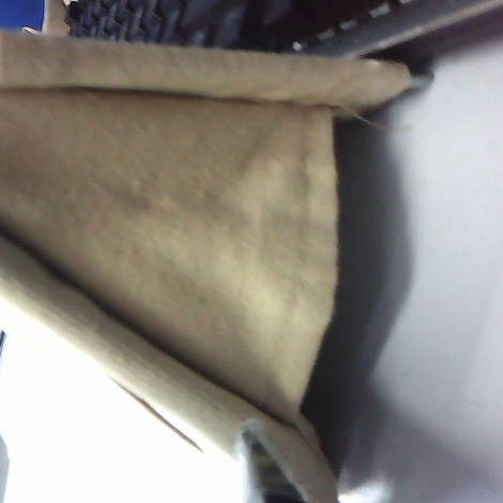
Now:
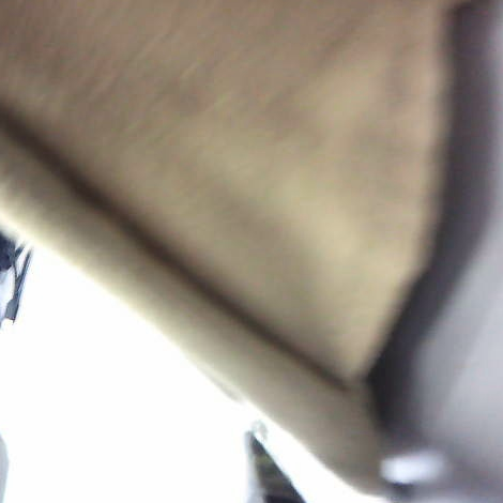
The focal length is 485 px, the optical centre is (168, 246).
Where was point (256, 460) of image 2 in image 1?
on the gripper
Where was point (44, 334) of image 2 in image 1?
[17, 393]
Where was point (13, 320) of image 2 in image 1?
out of view
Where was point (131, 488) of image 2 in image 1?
out of view
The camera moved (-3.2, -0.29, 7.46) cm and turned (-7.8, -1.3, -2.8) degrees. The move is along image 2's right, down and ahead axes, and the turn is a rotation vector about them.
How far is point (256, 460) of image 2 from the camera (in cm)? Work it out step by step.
Same point in image 1: it moves with the camera, so can't triangulate
Depth by eye ≈ 8.9 cm
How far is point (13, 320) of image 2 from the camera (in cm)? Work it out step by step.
Same point in image 1: out of view, so can't triangulate
Depth by eye ≈ 42.8 cm
